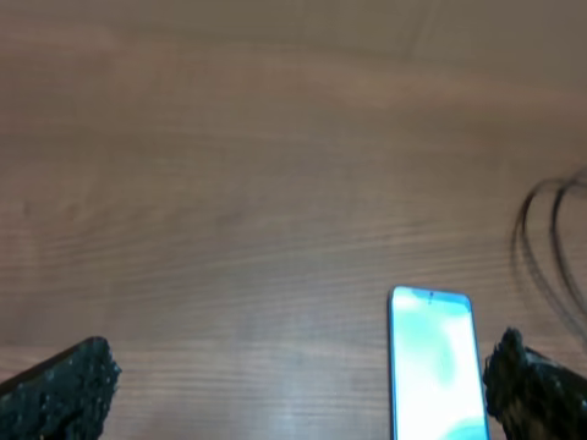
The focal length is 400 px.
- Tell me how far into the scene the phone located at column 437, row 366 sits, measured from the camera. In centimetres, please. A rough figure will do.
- about 32 centimeters
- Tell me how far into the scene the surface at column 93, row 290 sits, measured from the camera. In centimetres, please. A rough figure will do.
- about 32 centimeters
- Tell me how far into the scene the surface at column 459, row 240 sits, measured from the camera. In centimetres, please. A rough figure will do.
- about 39 centimeters
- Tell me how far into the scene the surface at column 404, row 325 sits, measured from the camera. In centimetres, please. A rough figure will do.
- about 33 centimeters
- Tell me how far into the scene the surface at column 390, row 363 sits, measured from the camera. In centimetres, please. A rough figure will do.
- about 32 centimeters
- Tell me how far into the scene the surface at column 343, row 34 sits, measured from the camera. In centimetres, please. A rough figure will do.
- about 51 centimeters
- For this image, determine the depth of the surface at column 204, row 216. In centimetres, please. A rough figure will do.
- about 37 centimeters
